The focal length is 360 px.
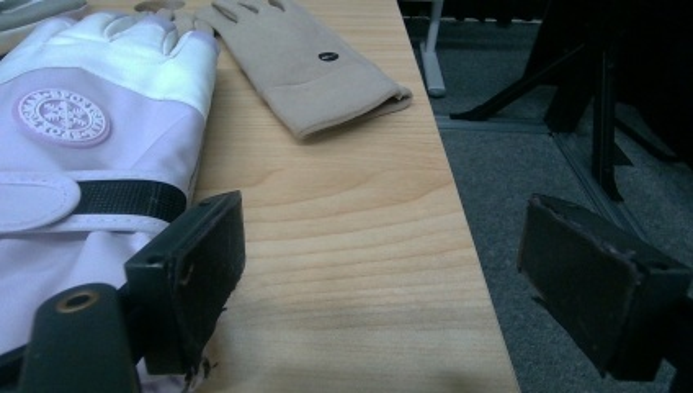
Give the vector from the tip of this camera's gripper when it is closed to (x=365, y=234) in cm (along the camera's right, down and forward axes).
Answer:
(0.0, 0.8, 4.3)

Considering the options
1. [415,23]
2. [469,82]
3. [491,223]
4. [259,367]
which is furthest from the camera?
[415,23]

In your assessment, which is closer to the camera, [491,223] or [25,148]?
[25,148]

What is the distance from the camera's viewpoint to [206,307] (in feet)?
0.234

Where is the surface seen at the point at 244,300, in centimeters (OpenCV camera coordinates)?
(-3.8, 3.9, 13.3)

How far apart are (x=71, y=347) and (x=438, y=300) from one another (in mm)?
114

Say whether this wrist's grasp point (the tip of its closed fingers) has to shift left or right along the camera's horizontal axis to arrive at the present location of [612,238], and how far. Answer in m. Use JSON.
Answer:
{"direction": "right", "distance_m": 0.043}

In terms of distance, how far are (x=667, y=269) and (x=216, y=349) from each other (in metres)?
0.121

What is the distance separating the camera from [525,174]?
115.9 centimetres

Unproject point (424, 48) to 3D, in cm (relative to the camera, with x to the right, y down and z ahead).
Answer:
(38.9, -73.3, 174.0)

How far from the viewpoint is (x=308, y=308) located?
0.130 m

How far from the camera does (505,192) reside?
3.594 feet

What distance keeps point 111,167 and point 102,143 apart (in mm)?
14

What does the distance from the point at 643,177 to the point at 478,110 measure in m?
0.575

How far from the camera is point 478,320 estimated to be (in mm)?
129

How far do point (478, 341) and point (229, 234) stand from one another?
0.306 ft

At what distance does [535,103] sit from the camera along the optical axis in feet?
4.841

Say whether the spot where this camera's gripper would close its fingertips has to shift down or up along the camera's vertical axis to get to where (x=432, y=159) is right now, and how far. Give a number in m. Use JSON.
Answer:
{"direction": "up", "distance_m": 0.029}

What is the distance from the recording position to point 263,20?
0.284 meters

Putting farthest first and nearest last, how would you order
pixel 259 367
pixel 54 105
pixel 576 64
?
1. pixel 576 64
2. pixel 54 105
3. pixel 259 367

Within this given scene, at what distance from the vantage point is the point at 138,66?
174 millimetres

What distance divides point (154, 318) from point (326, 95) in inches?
6.94

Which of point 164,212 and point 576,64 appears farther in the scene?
point 576,64

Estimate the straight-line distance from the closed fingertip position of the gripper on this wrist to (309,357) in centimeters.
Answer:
5.0

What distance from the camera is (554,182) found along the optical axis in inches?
44.65

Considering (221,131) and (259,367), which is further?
(221,131)

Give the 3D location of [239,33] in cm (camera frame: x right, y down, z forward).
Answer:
(-8.2, -12.7, 27.4)
